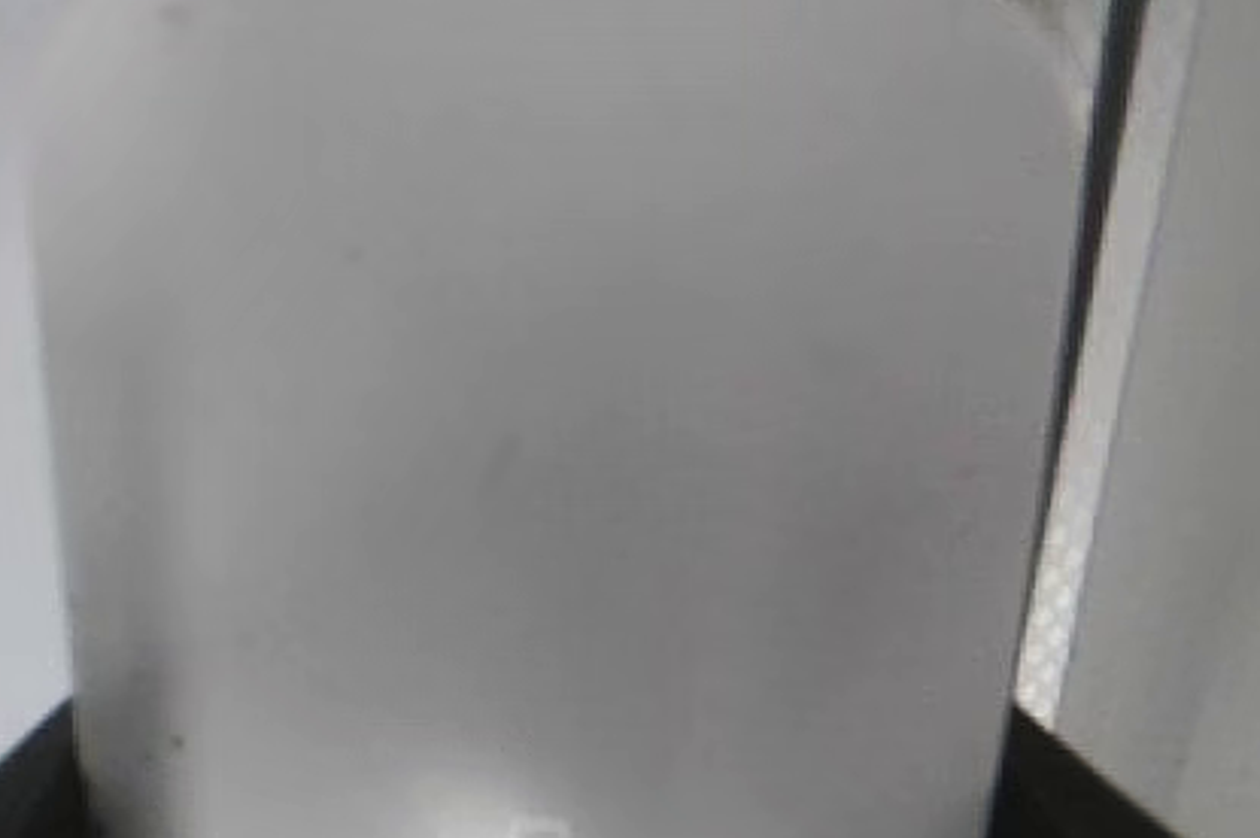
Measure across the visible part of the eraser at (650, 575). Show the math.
Physical size ≈ 6.1 cm
Edge pixels: (68, 575), (1021, 575)
Size in the image = 1021 - 68 = 953 px
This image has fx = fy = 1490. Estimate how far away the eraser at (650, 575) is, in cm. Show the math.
Distance from the camera = focal length * physical size / size in the image = 1490 * 6.1 / 953 = 9.5 cm
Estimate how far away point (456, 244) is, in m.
0.087
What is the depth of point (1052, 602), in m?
0.166
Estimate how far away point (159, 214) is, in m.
0.088
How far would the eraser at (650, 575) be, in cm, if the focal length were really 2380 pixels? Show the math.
Distance from the camera = focal length * physical size / size in the image = 2380 * 6.1 / 953 = 15.2 cm
